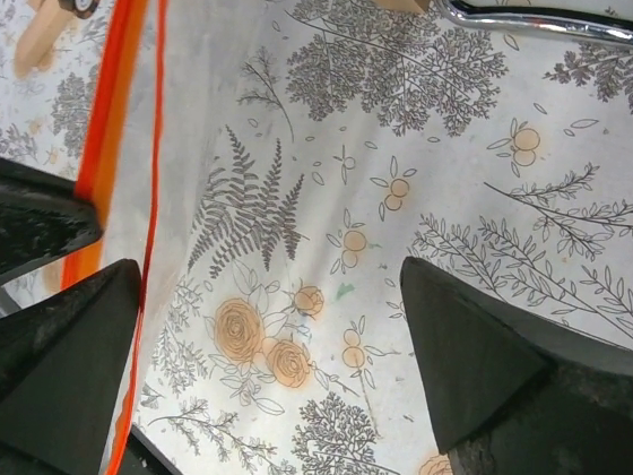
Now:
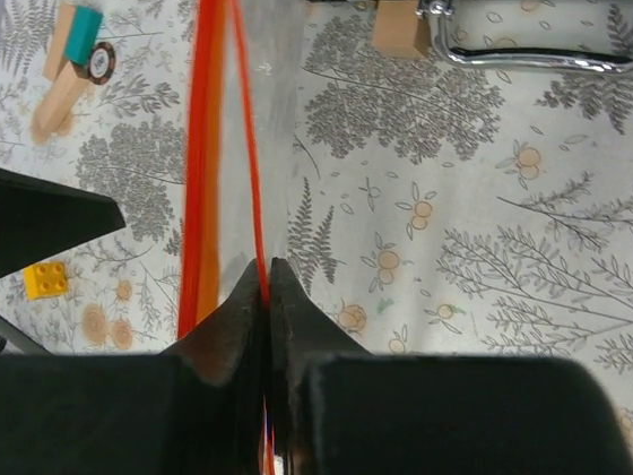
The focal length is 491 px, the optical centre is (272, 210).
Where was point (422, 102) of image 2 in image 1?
[414, 64]
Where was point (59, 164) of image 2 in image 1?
[37, 101]
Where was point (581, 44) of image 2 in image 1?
[608, 8]
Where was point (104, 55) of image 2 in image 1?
out of view
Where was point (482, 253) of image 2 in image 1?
[457, 246]
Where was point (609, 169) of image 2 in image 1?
[619, 162]
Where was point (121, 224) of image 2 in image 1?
moved
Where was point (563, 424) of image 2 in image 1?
on the gripper
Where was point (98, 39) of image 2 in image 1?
out of view
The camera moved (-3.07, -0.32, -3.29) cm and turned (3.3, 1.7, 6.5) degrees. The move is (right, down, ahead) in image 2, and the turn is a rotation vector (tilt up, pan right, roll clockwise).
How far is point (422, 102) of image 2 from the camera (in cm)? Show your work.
In image 1: (414, 64)
Lens distortion: small
Corrected for the turn = (414, 64) rotated by (-3.3, -1.7, -6.5) degrees = (381, 81)
Disparity in x = 381 − 422 = -41 px
Pixels from centre = 381 − 272 = 109 px
Depth = (focal length × move right − pixels from centre × move ahead) ÷ disparity = (491 × (-3.07) − 109 × (-3.29)) ÷ (-41) = (-1507.37 − (-358.61)) ÷ (-41) = -1148.76 ÷ (-41) = 28.0 cm
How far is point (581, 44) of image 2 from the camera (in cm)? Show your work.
In image 1: (608, 8)
Lens distortion: small
Corrected for the turn = (608, 8) rotated by (-3.3, -1.7, -6.5) degrees = (557, 10)
Disparity in y = 10 − 44 = -34 px
Pixels from centre = 10 − 210 = -200 px
Depth = (focal length × move down − pixels from centre × move ahead) ÷ disparity = (491 × (-0.32) − (-200) × (-3.29)) ÷ (-34) = (-157.12 − 658) ÷ (-34) = -815.12 ÷ (-34) = 24.0 cm
